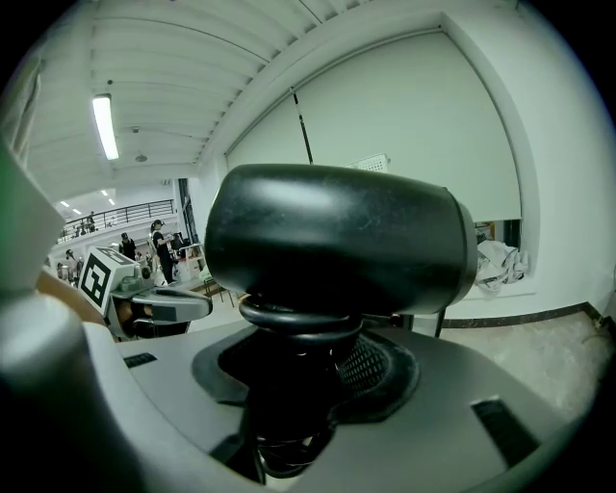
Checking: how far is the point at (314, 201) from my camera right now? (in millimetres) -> Estimated at 62 mm.
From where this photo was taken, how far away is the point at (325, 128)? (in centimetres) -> That's 121.3 cm.
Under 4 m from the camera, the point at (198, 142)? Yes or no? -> Yes
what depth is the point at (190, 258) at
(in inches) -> Maybe 112.5 in.
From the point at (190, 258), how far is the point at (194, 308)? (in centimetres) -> Roughly 369.6 cm.
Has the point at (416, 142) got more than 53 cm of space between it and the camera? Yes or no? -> Yes
